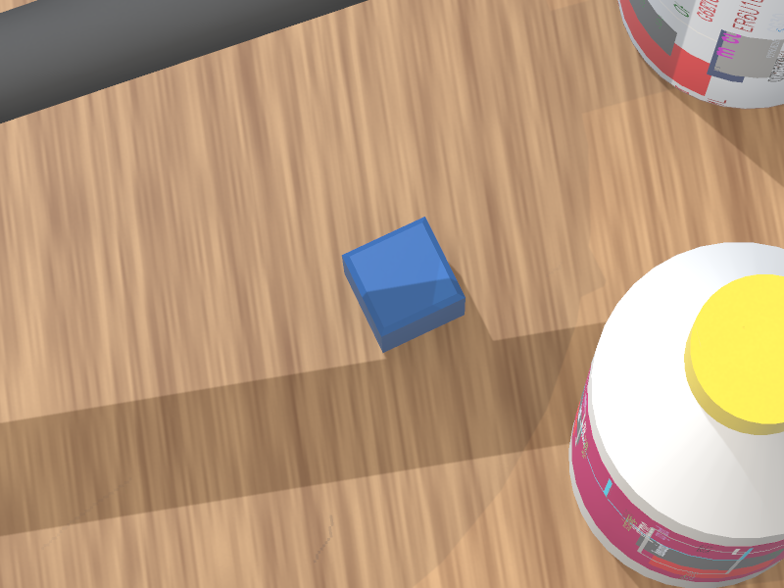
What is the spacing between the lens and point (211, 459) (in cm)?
64.7

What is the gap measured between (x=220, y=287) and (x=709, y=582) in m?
0.142

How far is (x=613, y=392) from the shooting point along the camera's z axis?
0.546 m

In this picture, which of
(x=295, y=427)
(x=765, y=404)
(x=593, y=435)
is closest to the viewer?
(x=765, y=404)

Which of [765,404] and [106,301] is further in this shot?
[106,301]

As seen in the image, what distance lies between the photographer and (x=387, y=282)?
24.94 inches

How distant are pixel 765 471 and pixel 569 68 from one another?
6.65 inches

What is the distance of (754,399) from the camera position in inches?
20.04

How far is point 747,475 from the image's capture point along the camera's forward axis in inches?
20.96

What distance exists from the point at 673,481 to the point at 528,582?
108 millimetres

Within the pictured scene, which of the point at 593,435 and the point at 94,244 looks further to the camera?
the point at 94,244

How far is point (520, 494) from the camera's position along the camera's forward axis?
2.114 ft

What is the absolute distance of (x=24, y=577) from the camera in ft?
2.105

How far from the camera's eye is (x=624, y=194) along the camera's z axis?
0.661 meters

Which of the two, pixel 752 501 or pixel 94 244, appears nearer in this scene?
pixel 752 501

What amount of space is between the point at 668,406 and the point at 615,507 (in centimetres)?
5.7

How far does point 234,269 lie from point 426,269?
0.177ft

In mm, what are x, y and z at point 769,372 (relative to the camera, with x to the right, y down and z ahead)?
(74, 15, 510)

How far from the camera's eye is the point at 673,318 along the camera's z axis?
1.762ft

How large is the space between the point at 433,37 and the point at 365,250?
6.8 centimetres

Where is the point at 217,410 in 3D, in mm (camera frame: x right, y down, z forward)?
(-44, 29, 650)

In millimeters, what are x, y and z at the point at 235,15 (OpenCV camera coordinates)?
(-32, -57, 533)

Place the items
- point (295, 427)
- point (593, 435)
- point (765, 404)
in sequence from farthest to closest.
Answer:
point (295, 427) → point (593, 435) → point (765, 404)
